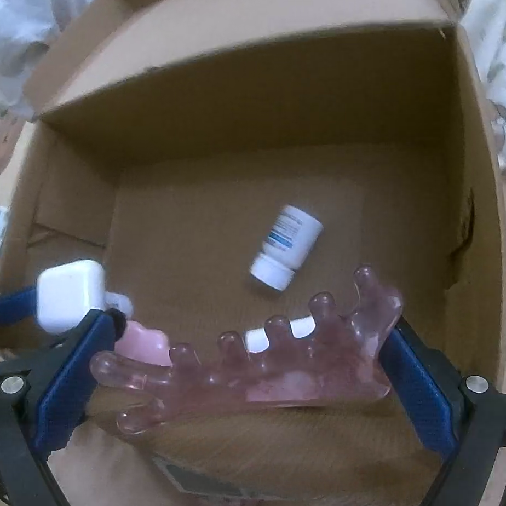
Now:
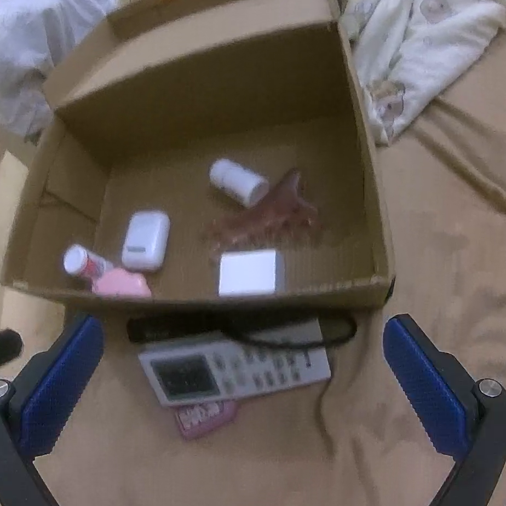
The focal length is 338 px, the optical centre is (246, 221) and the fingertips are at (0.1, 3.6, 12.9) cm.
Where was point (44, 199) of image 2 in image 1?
[34, 235]
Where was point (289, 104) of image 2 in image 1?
[360, 125]
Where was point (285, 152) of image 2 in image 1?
[350, 192]
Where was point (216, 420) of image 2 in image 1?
out of view
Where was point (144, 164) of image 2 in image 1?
[163, 176]
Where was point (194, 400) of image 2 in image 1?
[212, 493]
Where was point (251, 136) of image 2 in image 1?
[304, 156]
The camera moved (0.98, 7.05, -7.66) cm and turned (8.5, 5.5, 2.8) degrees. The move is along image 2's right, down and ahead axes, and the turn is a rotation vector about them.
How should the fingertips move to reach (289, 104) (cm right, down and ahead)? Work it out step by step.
Same point in image 1: (360, 125)
Lens distortion: significant, but it mostly cancels in the depth
With the camera's turn undone = (360, 125) rotated by (-8.5, -5.5, -2.8) degrees = (319, 175)
Parallax in y = 175 - 104 = 71 px
Pixels from centre = 175 - 221 = -46 px
Depth = (focal length · move down - pixels from centre · move ahead) / parallax = (338 · 7.05 - (-46) · (-7.66)) / 71 = (2382.9 - 352.36) / 71 = 2030.54 / 71 = 28.6 cm
Right of the camera ≈ 3.9 cm
Down from the camera ≈ -10.4 cm
From the fingertips = (right, down, depth) - fingertips = (3.9, -10.4, 28.6) - (0.1, 3.6, 12.9) = (3.8, -14.0, 15.7) cm
Between the fingers? no
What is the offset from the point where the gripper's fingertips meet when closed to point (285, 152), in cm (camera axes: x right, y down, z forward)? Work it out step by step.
Same point in image 1: (350, 192)
Lens distortion: small
With the camera's turn undone = (350, 192) rotated by (-8.5, -5.5, -2.8) degrees = (315, 238)
Parallax in y = 238 - 152 = 86 px
Pixels from centre = 238 - 221 = 17 px
Depth = (focal length · move down - pixels from centre · move ahead) / parallax = (338 · 7.05 - 17 · (-7.66)) / 86 = (2382.9 - (-130.22)) / 86 = 2513.12 / 86 = 29.2 cm
Right of the camera ≈ 3.5 cm
Down from the camera ≈ -6.1 cm
From the fingertips = (right, down, depth) - fingertips = (3.5, -6.1, 29.2) - (0.1, 3.6, 12.9) = (3.4, -9.7, 16.3) cm
Between the fingers? no
